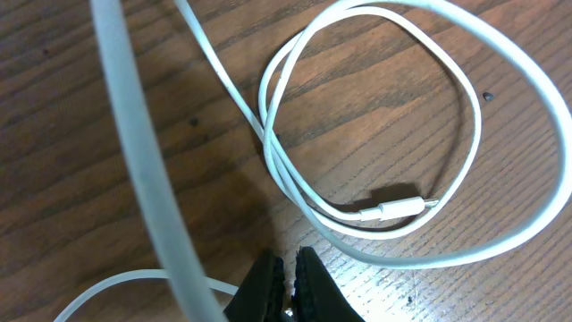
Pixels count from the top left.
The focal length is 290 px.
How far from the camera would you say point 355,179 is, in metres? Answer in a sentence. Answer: From the lens, point 355,179 is about 0.118 metres away.
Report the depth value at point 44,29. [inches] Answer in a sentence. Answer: The distance from the camera to point 44,29 is 4.0 inches.
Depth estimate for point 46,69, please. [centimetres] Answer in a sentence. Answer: Point 46,69 lies at roughly 10.0 centimetres from the camera.
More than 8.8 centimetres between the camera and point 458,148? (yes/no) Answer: Yes
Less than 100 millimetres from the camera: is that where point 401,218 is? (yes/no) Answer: No
